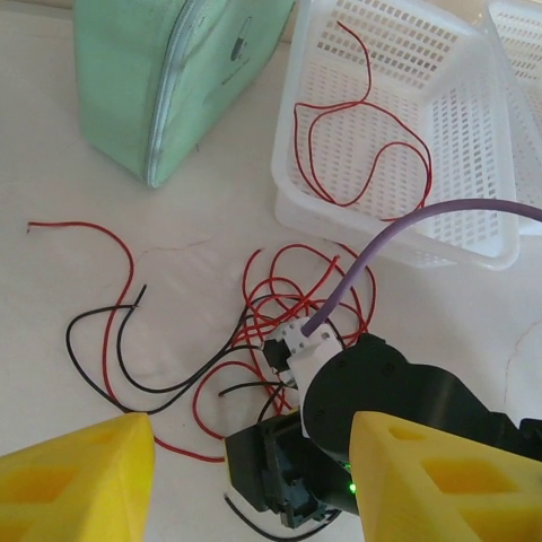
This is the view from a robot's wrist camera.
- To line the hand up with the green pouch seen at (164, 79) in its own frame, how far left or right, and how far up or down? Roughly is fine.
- Left by 2 inches, then up by 2 inches
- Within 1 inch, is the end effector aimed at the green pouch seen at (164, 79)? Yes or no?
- No
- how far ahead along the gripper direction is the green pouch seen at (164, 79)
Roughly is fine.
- About 10 inches
